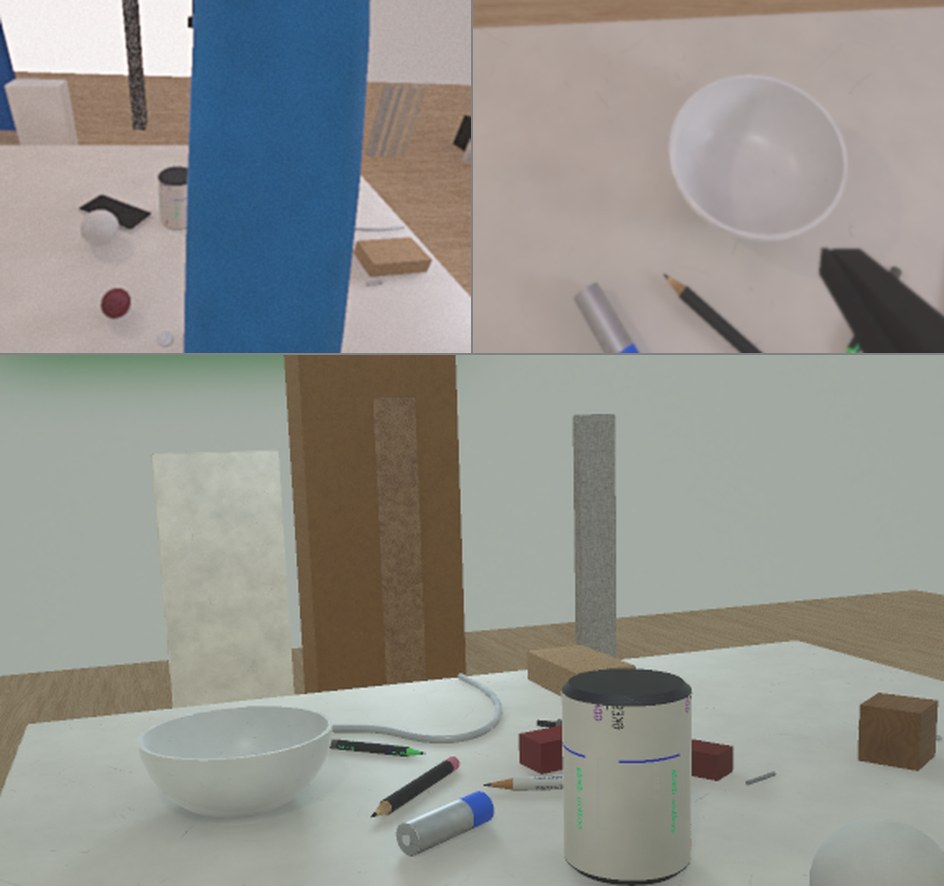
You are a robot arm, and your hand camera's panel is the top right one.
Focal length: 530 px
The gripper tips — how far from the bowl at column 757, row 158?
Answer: About 0.356 m from the bowl at column 757, row 158.
